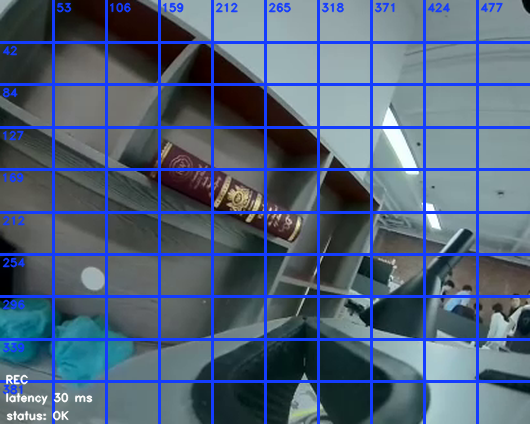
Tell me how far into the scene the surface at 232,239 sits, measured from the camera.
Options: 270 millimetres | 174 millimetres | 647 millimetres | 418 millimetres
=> 418 millimetres
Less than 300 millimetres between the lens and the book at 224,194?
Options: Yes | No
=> Yes
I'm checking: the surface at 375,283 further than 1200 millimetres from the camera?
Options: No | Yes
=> Yes
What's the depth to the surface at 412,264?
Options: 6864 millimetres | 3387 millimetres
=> 3387 millimetres
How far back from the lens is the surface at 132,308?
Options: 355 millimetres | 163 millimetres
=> 355 millimetres
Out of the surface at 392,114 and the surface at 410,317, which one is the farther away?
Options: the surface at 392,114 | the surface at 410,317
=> the surface at 392,114
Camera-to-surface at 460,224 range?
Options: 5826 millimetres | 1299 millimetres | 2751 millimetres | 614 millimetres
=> 2751 millimetres
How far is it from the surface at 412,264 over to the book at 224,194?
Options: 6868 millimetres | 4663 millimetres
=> 4663 millimetres
